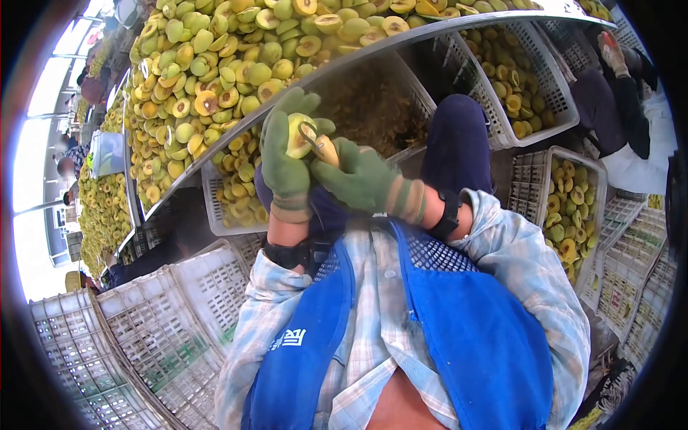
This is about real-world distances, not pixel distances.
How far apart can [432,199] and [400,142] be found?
0.499 meters

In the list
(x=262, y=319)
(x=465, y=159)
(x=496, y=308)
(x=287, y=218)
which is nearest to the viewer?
(x=496, y=308)

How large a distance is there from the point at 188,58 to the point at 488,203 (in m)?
0.687

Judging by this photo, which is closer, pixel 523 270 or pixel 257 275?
pixel 523 270

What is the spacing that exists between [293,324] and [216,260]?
55.3cm

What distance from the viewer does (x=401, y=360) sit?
0.125 m

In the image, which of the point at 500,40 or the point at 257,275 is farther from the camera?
the point at 500,40

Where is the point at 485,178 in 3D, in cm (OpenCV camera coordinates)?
(25.7, -5.2, 35.0)

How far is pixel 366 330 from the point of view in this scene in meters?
0.157

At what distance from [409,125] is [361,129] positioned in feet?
0.524

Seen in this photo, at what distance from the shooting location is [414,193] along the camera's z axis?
242 mm

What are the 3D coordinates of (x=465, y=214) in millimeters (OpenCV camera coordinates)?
(147, 10, 246)

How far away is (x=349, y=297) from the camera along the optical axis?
200 mm

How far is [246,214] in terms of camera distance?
2.283ft

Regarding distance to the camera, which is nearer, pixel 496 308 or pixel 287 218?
pixel 496 308

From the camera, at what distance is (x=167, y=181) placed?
0.556 meters

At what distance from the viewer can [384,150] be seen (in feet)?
2.280

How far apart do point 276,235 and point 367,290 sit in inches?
5.99

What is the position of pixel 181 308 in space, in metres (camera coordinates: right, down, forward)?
(-0.451, 0.277, 0.425)

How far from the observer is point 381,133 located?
69.2cm

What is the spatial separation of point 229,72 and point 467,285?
0.598m

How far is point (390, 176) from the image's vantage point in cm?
24.7

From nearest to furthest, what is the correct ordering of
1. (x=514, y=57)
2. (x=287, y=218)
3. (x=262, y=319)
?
(x=262, y=319) < (x=287, y=218) < (x=514, y=57)
